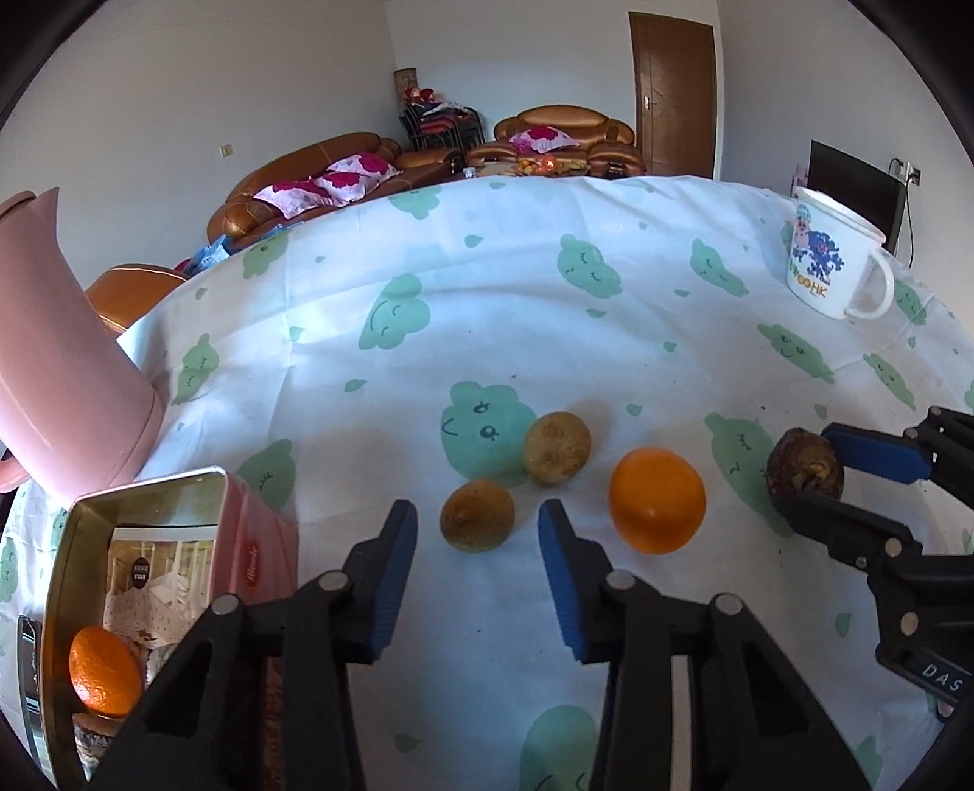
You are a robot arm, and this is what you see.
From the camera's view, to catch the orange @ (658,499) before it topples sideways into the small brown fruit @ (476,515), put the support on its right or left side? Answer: left
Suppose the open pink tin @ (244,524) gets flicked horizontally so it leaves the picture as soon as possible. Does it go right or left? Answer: left
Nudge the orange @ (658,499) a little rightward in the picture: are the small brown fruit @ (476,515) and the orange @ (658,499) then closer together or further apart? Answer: further apart
